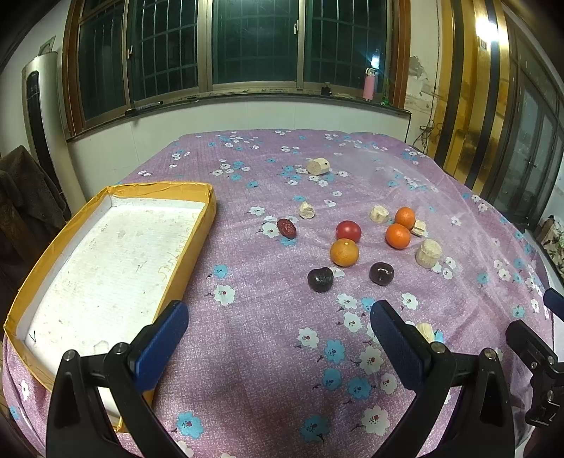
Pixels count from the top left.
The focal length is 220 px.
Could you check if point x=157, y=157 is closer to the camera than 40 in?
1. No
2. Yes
2. Yes
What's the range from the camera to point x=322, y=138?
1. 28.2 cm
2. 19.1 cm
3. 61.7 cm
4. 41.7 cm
3. 61.7 cm
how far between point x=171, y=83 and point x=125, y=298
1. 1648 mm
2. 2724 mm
1. 1648 mm
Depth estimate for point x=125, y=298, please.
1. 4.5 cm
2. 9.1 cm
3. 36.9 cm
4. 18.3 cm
4. 18.3 cm
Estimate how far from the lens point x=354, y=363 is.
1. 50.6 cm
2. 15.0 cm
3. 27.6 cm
2. 15.0 cm
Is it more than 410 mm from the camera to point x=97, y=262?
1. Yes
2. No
2. No
